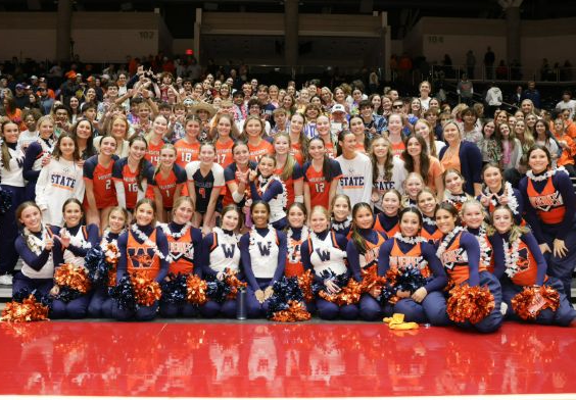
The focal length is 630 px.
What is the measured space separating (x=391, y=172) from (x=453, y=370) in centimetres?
288

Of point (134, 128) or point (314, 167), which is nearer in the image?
point (314, 167)

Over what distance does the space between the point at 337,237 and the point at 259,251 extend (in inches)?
28.9

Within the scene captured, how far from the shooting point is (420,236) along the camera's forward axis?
5.62 meters

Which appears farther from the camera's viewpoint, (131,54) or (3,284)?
(131,54)

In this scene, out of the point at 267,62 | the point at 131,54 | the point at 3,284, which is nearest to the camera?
the point at 3,284

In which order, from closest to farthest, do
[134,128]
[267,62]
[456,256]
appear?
[456,256]
[134,128]
[267,62]

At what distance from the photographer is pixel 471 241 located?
17.5 feet

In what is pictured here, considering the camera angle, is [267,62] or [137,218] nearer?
[137,218]

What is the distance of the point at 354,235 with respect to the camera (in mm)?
5700

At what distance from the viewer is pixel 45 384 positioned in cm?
368

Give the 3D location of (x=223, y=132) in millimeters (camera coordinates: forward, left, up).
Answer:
(6755, 701, 734)

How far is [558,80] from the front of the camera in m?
22.7

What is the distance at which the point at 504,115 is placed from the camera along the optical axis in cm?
802

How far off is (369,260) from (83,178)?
9.57 feet

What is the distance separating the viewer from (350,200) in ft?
21.2

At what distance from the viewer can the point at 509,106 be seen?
55.9ft

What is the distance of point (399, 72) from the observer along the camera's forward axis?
70.1ft

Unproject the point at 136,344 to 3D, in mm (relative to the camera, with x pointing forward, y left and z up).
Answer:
(4609, 1122, -1069)

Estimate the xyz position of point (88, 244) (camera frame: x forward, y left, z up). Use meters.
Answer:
(5.64, 1.81, -0.40)

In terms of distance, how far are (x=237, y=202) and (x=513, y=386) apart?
3.30m

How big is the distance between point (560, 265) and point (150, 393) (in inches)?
157

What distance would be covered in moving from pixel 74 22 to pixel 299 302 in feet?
75.3
